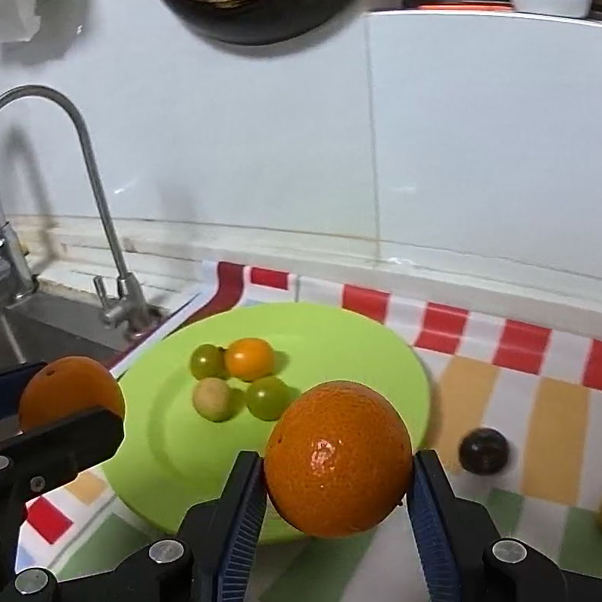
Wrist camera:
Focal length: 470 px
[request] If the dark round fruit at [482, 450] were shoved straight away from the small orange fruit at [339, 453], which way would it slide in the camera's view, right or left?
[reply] Right.
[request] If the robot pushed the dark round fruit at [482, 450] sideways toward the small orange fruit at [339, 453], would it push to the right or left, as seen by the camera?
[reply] Left.
